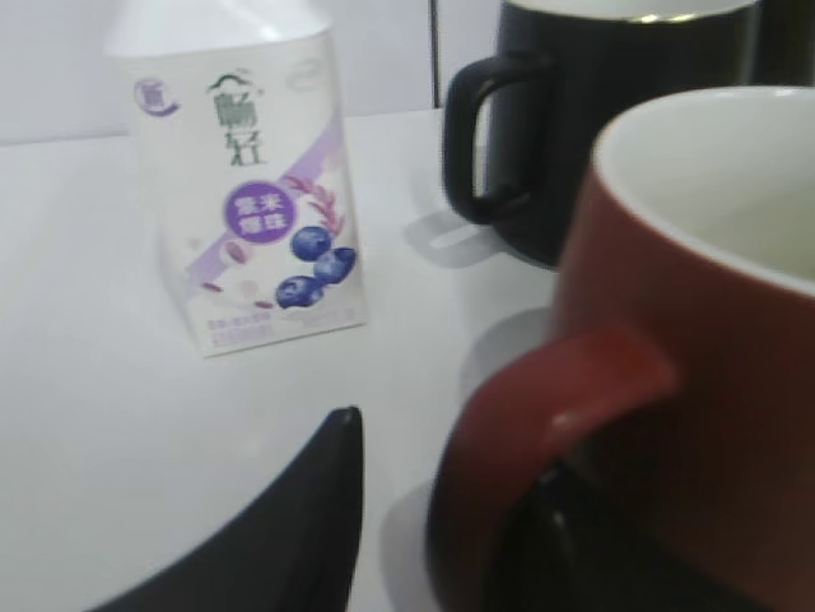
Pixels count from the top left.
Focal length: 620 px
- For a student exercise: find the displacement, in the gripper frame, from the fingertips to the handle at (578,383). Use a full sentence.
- The move that takes the tool tip to the handle at (578,383), in its own frame, is 2.3 centimetres right, 2.8 centimetres up and 1.5 centimetres back.
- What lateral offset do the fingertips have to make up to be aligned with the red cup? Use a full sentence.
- To be in line with the red cup, the fingertips should slide 3.8 centimetres right.
